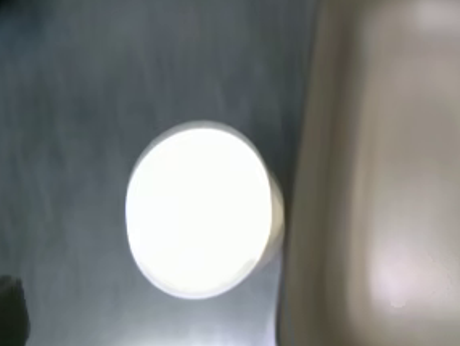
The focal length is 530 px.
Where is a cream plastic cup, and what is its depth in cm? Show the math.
Position in the image: (205, 208)
Endpoints: (155, 140), (241, 280)
Size in the image = sqrt((241 - 155)^2 + (280 - 140)^2) = 164 px
Actual size: about 8.3 cm
Distance from the camera = focal length * actual size / size in the image = 530 * 8.3 / 164 = 26.8 cm
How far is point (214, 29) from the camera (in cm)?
37.6
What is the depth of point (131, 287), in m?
0.352
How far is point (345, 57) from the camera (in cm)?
36.5
